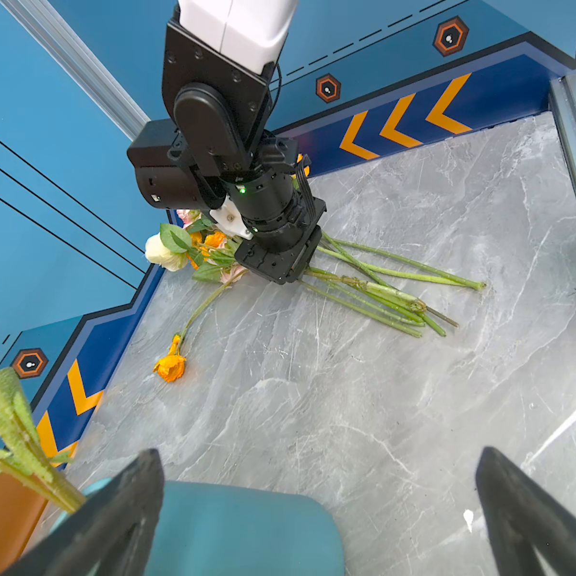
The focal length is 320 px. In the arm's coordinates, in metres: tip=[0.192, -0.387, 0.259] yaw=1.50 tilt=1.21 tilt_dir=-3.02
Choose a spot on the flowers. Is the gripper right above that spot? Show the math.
Flowers: pixel (374, 289)
Where the gripper would land: (449, 532)
Error right in the image ≈ -0.024 m
Error up in the image ≈ 0.218 m
Image right, in the arm's axes = (cos(yaw), sin(yaw)) = (cos(1.50), sin(1.50)) = (0.071, 0.997)
Image up, in the arm's axes = (-sin(yaw), cos(yaw)) = (-0.997, 0.071)
Move = error right · image right + error up · image up = -0.024 · (0.071, 0.997) + 0.218 · (-0.997, 0.071) = (-0.219, -0.008) m
New position = tip + move = (0.192, -0.387) + (-0.219, -0.008) = (-0.027, -0.395) m
Length of the move = √((-0.219)² + (-0.008)²) = 0.219 m
Lined up (within 0.02 m)? 0.219 ≥ 0.02, so no
